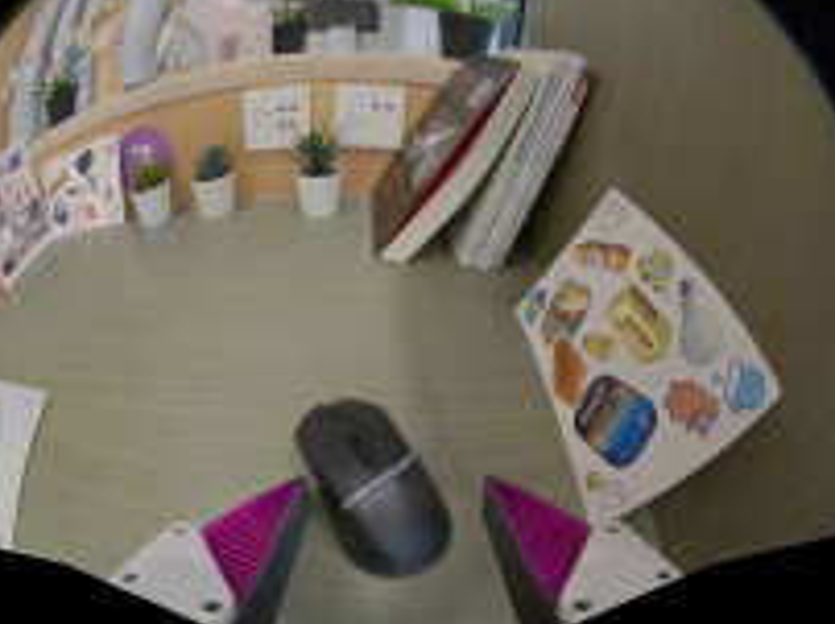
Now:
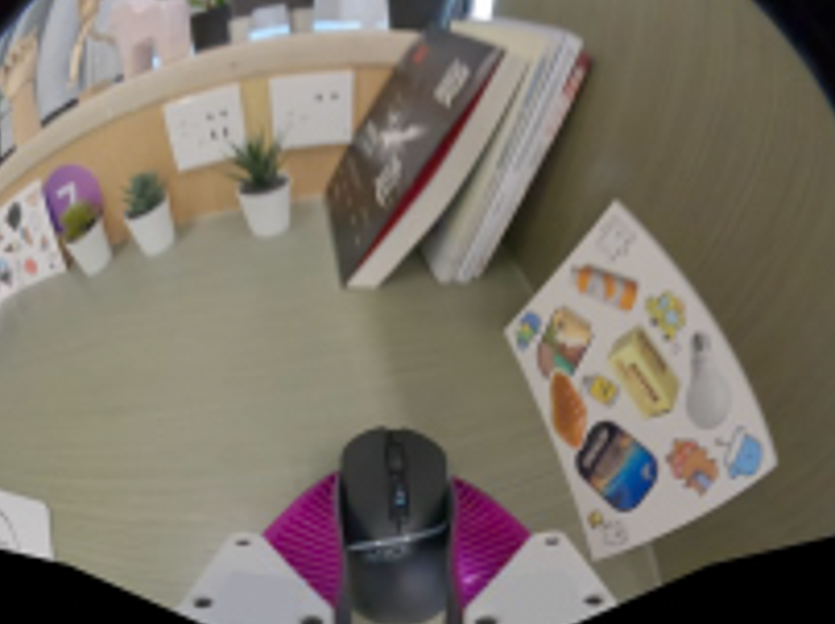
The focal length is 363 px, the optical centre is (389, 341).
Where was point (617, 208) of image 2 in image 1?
[614, 192]
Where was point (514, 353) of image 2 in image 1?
[523, 327]
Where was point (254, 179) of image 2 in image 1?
[312, 165]
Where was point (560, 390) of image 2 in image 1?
[561, 354]
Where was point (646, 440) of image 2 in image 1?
[642, 386]
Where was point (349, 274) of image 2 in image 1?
[381, 248]
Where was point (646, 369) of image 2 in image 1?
[640, 320]
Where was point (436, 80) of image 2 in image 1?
[469, 93]
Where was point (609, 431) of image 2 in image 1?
[606, 385]
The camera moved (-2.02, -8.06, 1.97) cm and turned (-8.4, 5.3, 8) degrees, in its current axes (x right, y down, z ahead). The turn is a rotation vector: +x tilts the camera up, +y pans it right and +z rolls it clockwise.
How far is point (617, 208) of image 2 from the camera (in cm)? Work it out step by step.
Match in image 1: (614, 192)
Lens distortion: too large to triangulate
Depth ~ 19.8 cm
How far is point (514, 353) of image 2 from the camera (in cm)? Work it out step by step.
Match in image 1: (523, 327)
Lens distortion: small
Corrected for the turn = (523, 327) rotated by (8.4, -5.3, -8) degrees = (481, 258)
Shift in y = 258 - 353 = -95 px
Pixels from centre = 258 - 341 = -83 px
Depth = (focal length * move down - pixels from centre * move ahead) / shift = (363 * (-8.06) - (-83) * 1.97) / (-95) = (-2925.78 - (-163.51)) / (-95) = -2762.27 / (-95) = 29.1 cm
